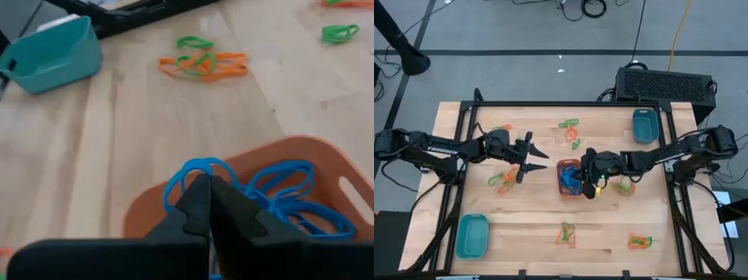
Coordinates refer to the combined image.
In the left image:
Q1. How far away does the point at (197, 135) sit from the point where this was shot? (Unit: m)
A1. Approx. 0.280 metres.

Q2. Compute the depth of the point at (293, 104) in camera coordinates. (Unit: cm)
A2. Approx. 27.2 centimetres.

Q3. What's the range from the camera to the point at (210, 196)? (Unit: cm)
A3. Approx. 8.3 centimetres.

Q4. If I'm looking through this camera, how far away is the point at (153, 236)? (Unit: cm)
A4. Approx. 5.6 centimetres.

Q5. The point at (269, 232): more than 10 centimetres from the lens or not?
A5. No.

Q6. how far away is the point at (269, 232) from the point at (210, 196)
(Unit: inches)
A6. Approx. 1.0 inches.

